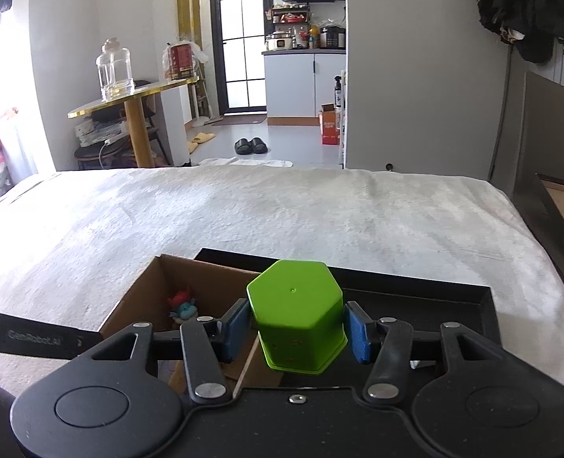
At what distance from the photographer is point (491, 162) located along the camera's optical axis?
1.362 meters

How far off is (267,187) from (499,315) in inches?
20.47

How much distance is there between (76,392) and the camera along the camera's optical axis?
0.047 m

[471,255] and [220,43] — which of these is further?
[220,43]

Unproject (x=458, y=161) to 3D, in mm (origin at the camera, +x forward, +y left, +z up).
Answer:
(1426, -1001, 392)

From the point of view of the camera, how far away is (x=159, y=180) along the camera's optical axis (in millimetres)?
733

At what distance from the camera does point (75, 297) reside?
382 millimetres

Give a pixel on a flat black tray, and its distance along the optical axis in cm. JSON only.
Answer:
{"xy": [420, 295], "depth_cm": 33.9}

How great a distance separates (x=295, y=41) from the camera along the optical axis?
2.288 metres

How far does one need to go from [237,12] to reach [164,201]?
2907 mm

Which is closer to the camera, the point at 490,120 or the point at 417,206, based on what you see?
the point at 417,206

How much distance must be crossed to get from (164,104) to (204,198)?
128.6 cm

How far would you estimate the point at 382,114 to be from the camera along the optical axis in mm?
1400

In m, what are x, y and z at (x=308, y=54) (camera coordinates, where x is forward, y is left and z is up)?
(2.241, -0.215, 1.533)

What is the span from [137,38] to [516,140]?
2169 mm

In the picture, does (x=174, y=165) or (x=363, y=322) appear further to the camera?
(x=174, y=165)

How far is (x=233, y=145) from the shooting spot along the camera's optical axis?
7.458ft

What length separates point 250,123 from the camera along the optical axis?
282.5 centimetres
